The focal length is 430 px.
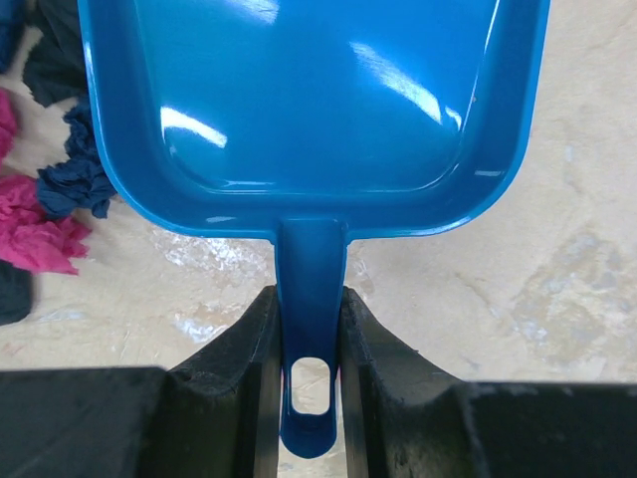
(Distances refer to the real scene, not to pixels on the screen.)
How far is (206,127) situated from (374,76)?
0.173 feet

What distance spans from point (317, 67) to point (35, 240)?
5.52 inches

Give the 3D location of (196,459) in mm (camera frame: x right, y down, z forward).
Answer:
(-14, 25, 49)

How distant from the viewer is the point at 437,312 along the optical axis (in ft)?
0.842

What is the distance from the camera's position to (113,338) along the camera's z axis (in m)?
0.235

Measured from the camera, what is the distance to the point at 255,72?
128mm

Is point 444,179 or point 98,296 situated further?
point 98,296

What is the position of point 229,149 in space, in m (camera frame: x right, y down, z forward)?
(-0.028, -0.027, 0.134)

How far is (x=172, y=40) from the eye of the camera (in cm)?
12.3

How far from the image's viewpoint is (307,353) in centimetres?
13.2

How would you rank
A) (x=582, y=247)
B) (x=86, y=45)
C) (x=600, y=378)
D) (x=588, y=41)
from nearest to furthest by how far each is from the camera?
(x=86, y=45) → (x=588, y=41) → (x=582, y=247) → (x=600, y=378)

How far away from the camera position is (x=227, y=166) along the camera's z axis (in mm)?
135

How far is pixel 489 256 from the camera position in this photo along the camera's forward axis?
0.818 ft

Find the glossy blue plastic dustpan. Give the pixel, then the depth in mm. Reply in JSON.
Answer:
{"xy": [314, 100], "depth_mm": 130}

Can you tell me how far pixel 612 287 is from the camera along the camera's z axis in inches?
10.54

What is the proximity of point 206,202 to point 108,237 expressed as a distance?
4.36 inches

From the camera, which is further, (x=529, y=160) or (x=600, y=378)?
(x=600, y=378)

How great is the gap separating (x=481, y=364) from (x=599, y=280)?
0.292ft
